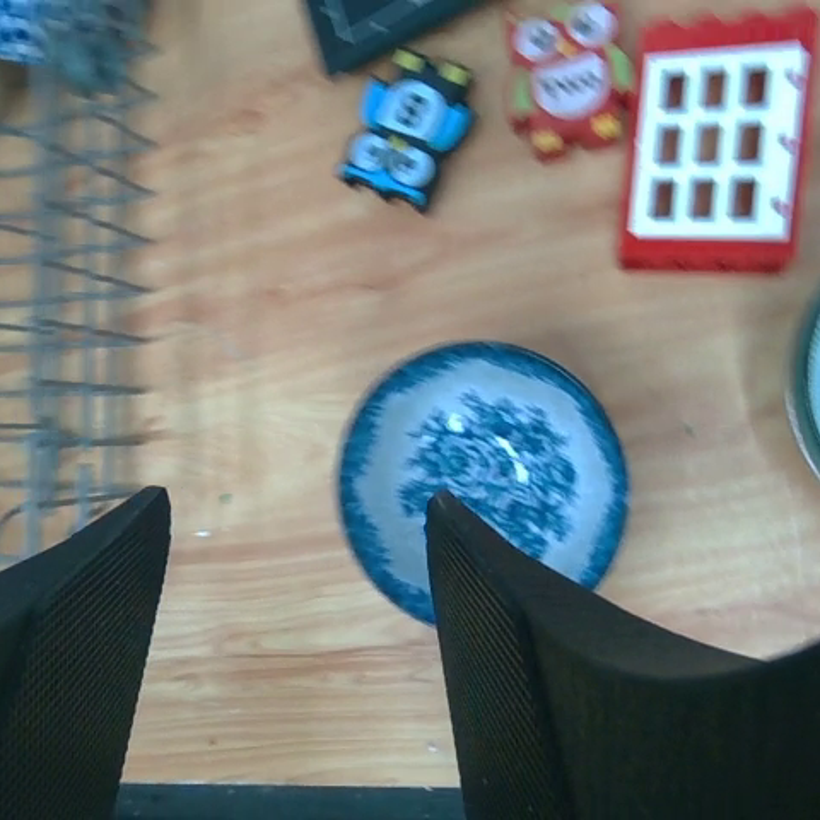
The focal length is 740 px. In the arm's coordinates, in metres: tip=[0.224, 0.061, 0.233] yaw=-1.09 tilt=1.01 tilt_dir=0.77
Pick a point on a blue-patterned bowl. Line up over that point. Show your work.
Blue-patterned bowl: pixel (479, 422)
Going straight down, the gripper lands at: (499, 480)
Gap right in the image ≈ -0.008 m
Gap up in the image ≈ 0.027 m
Image right, in the arm's axes = (cos(yaw), sin(yaw)) = (cos(-1.09), sin(-1.09)) = (0.462, -0.887)
Image up, in the arm's axes = (-sin(yaw), cos(yaw)) = (0.887, 0.462)
Move = gap right × image right + gap up × image up = -0.008 × (0.462, -0.887) + 0.027 × (0.887, 0.462) = (0.020, 0.020) m
Target = tip + move = (0.224, 0.061) + (0.020, 0.020) = (0.244, 0.081) m
Length of the move = √(0.020² + 0.020²) = 0.028 m
Lined up before the move (within 0.02 m)? 0.028 ≥ 0.02, so no
